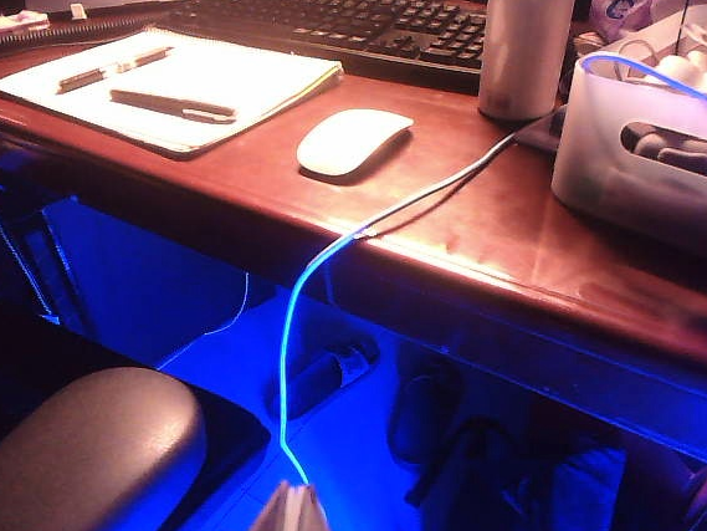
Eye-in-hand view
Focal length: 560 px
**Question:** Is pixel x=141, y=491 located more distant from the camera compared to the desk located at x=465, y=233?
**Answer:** no

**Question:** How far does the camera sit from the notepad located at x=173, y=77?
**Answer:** 0.568 m, roughly.

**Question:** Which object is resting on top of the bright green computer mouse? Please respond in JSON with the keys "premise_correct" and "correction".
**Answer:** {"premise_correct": false, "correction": "The computer mouse is white rather than bright green, and nothing is resting on it."}

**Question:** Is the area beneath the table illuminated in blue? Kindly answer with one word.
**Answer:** Yes

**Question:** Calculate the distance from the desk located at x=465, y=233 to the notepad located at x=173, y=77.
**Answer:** Roughly 0.372 m.

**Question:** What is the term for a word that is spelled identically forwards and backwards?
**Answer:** Such a word is called a palindrome.

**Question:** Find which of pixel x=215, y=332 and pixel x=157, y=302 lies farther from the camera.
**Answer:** Farther: pixel x=215, y=332

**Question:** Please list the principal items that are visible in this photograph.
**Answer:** The photograph shows a desk with a keyboard, a mouse, a notepad with two pens, a cylindrical container, a cable and a pale bin, with footwear on the floor below.

